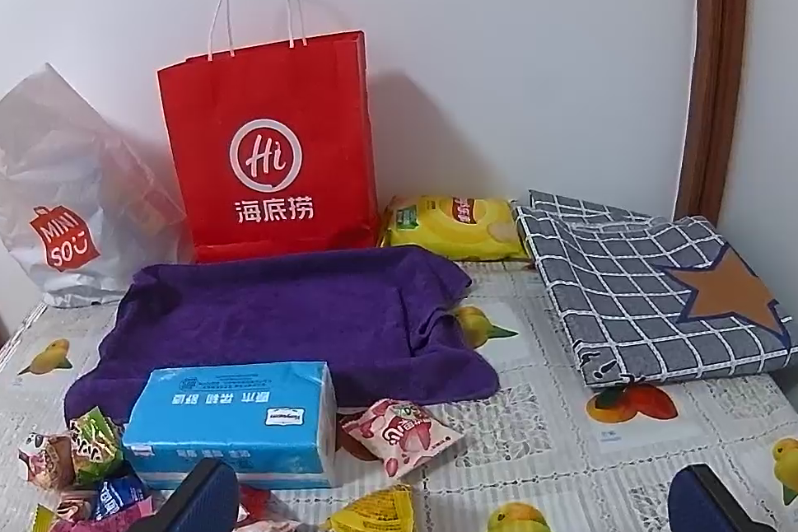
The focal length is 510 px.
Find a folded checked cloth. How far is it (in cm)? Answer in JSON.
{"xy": [649, 288], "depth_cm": 52.7}
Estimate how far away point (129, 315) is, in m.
0.46
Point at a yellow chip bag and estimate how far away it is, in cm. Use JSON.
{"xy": [452, 226], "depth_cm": 60.0}
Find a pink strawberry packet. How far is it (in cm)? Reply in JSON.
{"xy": [403, 432], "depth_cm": 36.0}
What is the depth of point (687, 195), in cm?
68.4
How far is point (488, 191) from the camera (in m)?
0.68
